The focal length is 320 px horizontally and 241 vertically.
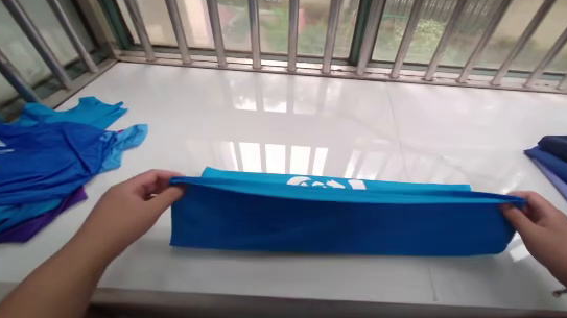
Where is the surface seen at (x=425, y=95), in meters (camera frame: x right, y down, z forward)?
(0.425, -0.245, 0.896)

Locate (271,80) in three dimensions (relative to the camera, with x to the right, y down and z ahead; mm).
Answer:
(-37, -316, 955)

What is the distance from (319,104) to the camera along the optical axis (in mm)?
1060

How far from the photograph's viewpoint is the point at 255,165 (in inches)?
62.29

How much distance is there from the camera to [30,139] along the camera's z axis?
683 mm

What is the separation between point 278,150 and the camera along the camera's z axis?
140.3 centimetres

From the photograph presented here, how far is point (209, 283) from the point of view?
0.523 meters

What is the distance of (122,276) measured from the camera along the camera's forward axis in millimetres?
541

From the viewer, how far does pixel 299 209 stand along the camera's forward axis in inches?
18.62

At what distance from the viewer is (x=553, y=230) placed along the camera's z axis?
0.413 meters

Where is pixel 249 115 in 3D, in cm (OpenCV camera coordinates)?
(-11.8, -21.0, 116.9)

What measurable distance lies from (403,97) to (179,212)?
71.9 cm

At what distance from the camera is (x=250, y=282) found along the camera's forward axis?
51.8 cm
